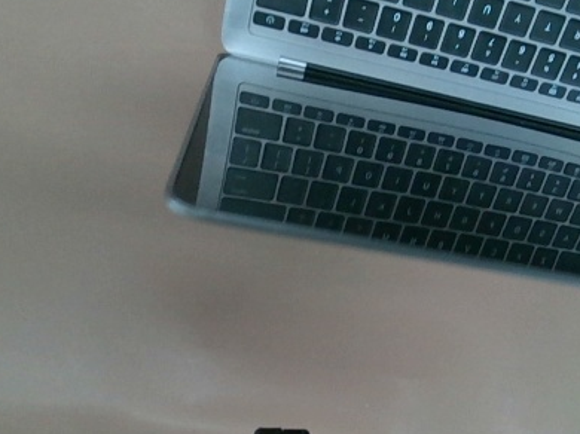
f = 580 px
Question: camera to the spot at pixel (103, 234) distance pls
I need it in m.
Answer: 0.370

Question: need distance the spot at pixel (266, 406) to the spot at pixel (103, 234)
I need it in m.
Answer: 0.185

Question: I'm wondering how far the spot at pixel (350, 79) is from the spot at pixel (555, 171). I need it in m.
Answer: 0.141

